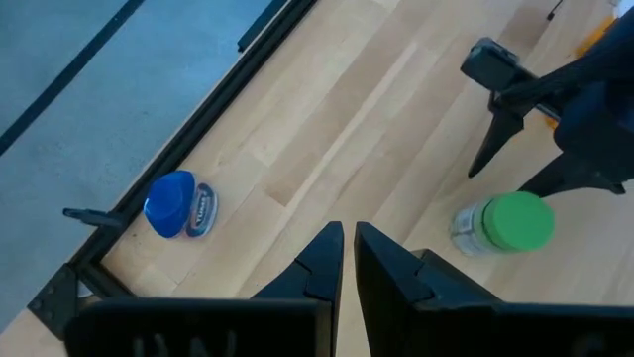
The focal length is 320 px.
Operator: How far is the green cap from the end effector fingertips (centimetres)? No need to be exact. Say it as you would aloud.
Robot: nineteen centimetres
Operator: side-to-side offset of the blue-capped bottle from fingertips
I need it in centimetres. No need to be exact. Say it as you would aloud.
Robot: left by fifteen centimetres
Operator: Please estimate how far the blue-capped bottle lies ahead of the gripper tips along its pointing axis. I need it in centimetres. No need to be exact. Say it as you would aloud.
Robot: nineteen centimetres
